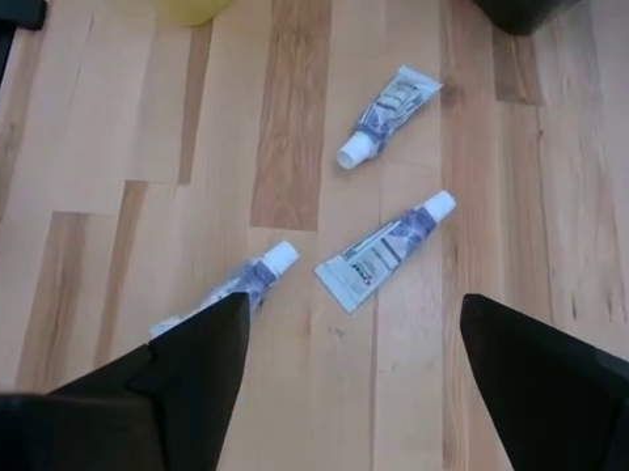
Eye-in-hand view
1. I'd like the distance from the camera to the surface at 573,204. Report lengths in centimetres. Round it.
31
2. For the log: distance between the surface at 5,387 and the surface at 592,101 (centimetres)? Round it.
46
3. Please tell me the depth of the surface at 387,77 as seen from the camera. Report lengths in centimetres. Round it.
33
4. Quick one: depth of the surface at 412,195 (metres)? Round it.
0.30
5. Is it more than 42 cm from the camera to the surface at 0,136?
no
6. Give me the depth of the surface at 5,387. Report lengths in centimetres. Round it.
26
